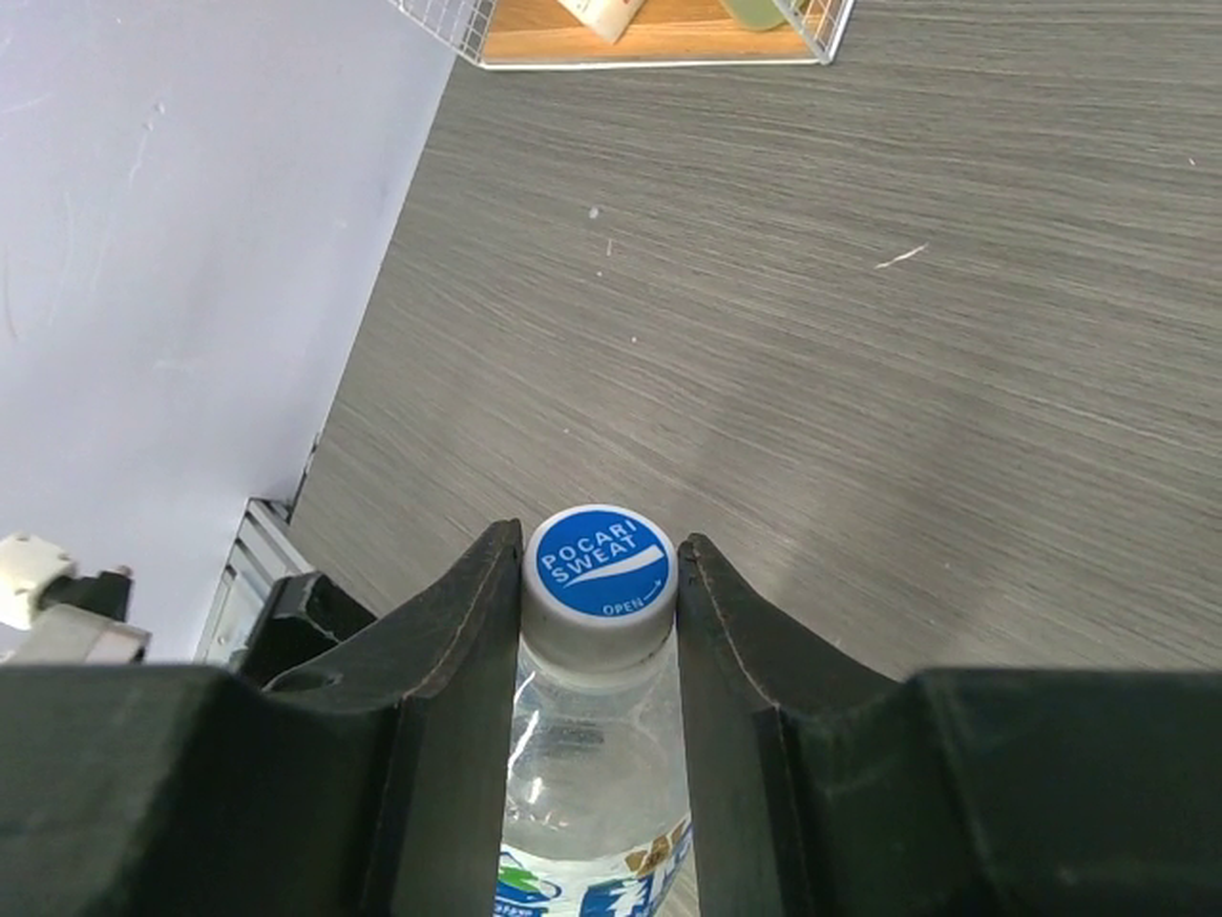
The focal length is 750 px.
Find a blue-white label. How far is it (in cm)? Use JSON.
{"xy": [600, 562], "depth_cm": 13.4}
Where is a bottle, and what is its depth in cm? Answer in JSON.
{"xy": [596, 839], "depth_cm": 14.7}
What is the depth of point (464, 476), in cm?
52.9
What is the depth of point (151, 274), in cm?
57.6
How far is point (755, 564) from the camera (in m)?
0.38
